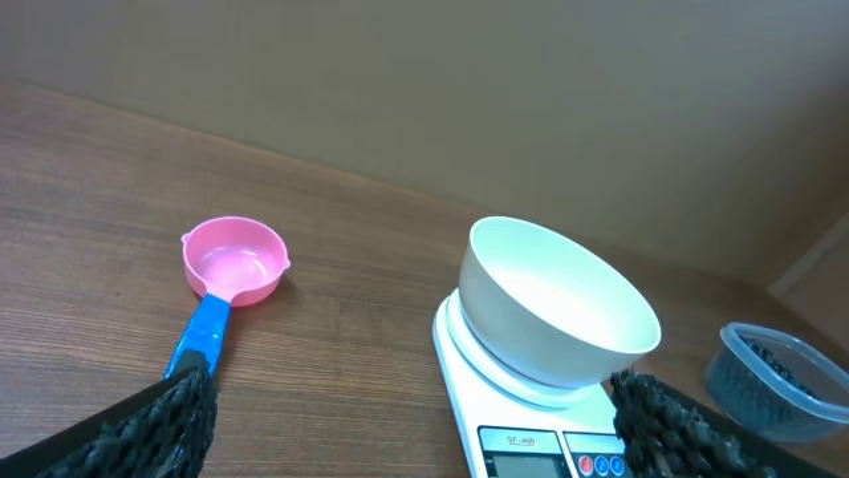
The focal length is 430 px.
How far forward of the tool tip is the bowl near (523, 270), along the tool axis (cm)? 29 centimeters.
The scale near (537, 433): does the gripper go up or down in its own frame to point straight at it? To aim directly at the scale near (537, 433), the end effector must shift, in its own frame, down.
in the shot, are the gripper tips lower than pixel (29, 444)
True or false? False.
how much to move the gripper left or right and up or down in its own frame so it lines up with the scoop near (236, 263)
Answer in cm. To line the gripper up with the scoop near (236, 263) in its own frame, it should move 15 centimeters left and 10 centimeters down.
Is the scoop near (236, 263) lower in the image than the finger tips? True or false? False.
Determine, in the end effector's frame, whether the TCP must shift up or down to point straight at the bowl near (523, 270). In the end effector's frame, pointing straight at the bowl near (523, 270) requires the gripper to move down.
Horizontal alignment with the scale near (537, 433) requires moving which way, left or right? I'm going with right.
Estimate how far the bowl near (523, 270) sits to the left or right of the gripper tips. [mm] 94 millimeters right to line up with the bowl near (523, 270).
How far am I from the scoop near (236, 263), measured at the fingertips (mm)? Looks like 296 millimeters.
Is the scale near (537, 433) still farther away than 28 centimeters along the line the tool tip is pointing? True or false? false
